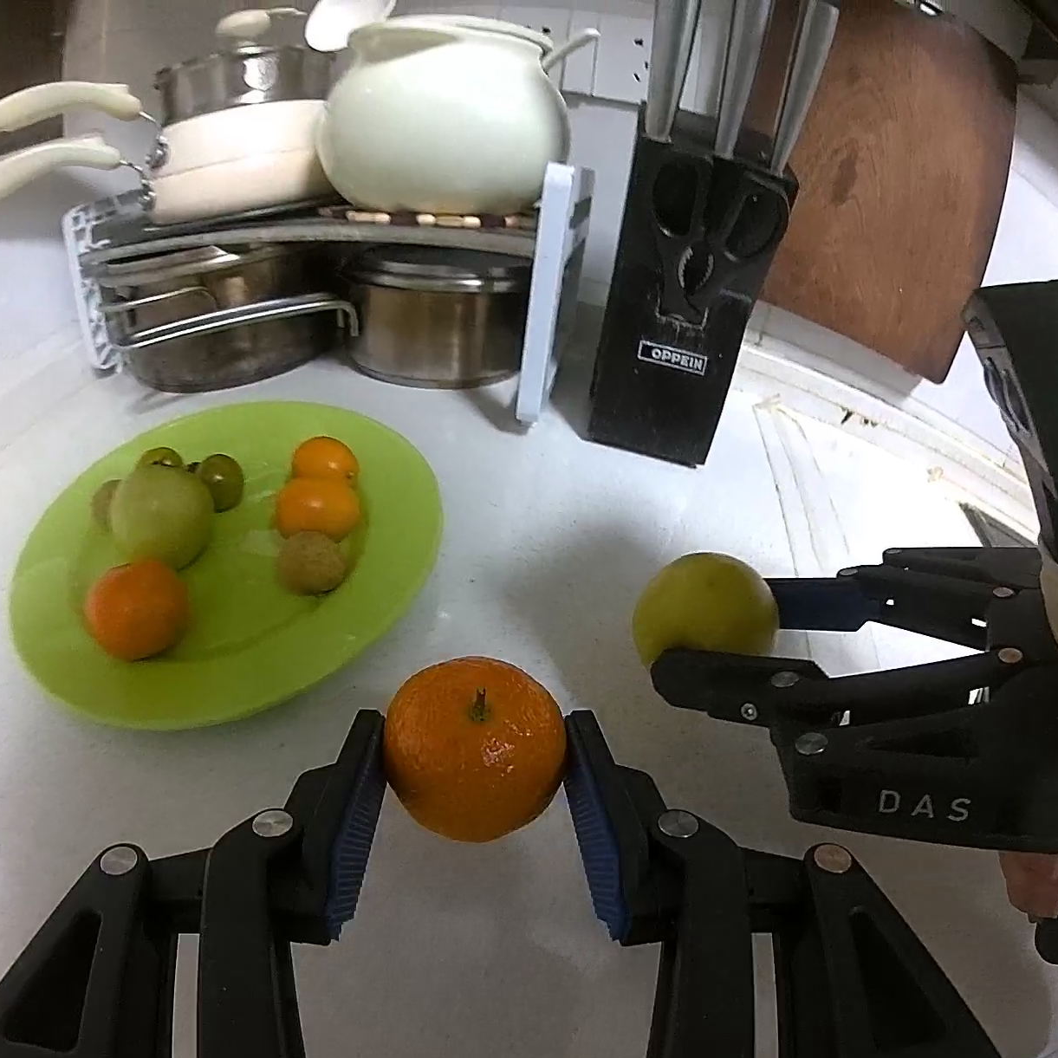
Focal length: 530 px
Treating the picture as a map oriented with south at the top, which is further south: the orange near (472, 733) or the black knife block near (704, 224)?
the black knife block
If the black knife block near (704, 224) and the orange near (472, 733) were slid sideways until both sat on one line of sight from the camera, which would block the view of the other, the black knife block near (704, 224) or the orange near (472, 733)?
the orange
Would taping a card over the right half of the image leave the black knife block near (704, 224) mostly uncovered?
no
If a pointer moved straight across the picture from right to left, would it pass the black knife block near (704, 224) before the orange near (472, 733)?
yes
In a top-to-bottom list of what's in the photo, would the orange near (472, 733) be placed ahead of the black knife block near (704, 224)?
no
